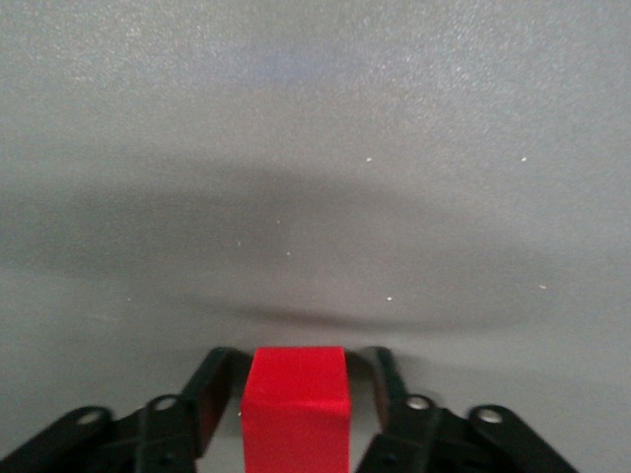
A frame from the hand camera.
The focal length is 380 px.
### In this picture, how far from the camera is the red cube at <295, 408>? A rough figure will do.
Approximately 11 centimetres.

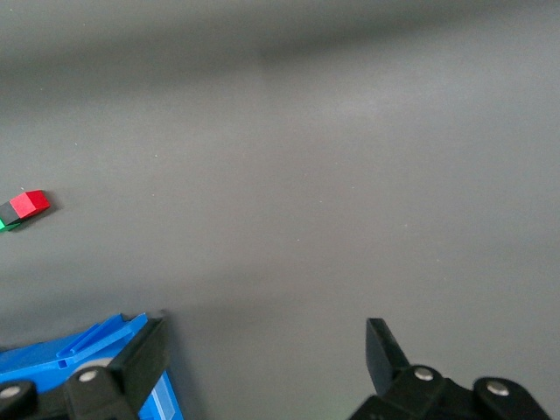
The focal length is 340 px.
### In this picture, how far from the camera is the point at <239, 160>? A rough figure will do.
Approximately 59 centimetres.

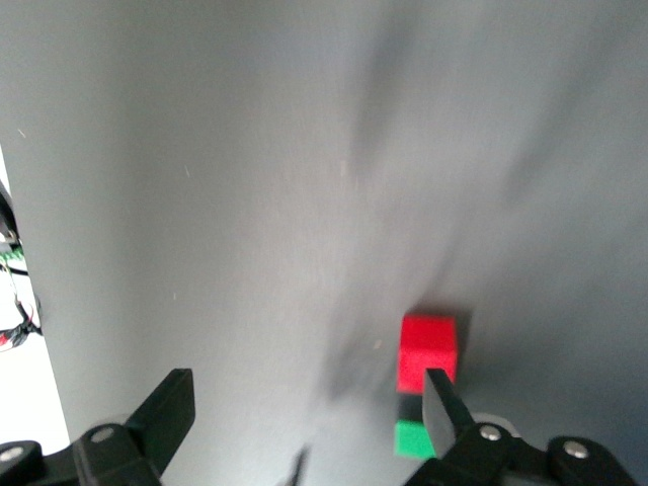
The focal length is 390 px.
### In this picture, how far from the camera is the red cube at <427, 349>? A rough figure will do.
Approximately 22 centimetres.

